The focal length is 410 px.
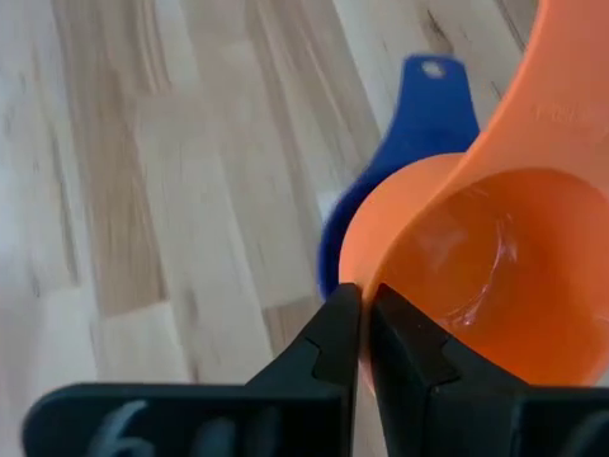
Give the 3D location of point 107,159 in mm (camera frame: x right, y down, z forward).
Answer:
(-112, -39, 241)

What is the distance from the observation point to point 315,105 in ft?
0.781

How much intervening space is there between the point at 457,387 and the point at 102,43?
283 mm

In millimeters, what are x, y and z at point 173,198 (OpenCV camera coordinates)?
(-72, -17, 233)

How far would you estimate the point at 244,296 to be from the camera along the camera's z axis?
0.218 meters

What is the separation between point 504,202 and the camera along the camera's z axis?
0.121m

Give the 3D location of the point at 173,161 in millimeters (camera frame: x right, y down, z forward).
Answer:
(-74, -38, 238)

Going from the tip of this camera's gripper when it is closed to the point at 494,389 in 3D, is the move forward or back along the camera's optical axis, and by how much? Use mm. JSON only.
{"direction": "back", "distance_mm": 52}

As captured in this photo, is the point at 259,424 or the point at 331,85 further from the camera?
the point at 331,85

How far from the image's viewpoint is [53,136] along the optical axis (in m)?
0.247

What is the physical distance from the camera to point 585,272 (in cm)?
11.2

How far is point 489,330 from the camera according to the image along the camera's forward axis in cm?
12.8

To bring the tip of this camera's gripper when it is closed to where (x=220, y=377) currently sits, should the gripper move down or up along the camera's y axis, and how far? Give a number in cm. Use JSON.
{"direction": "down", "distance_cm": 5.5}

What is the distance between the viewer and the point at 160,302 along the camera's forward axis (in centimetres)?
22.1

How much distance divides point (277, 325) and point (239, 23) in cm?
18.2

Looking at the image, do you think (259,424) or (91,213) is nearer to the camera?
(259,424)

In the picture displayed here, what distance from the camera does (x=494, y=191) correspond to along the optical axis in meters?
0.121

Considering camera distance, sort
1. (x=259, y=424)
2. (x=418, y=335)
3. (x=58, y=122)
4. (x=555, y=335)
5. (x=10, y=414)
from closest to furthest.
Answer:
(x=259, y=424) → (x=418, y=335) → (x=555, y=335) → (x=10, y=414) → (x=58, y=122)

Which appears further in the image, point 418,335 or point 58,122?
point 58,122

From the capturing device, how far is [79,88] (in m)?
0.253

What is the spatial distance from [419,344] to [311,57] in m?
0.214

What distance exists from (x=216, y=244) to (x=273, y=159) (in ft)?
0.186

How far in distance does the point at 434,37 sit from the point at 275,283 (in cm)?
17.3

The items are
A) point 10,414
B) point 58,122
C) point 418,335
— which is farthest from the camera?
point 58,122

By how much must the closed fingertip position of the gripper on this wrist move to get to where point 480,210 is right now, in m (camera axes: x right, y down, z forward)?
(0.038, -0.026, 0.017)

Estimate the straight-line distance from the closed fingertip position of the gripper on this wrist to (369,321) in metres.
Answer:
0.016

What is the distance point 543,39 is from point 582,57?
11mm
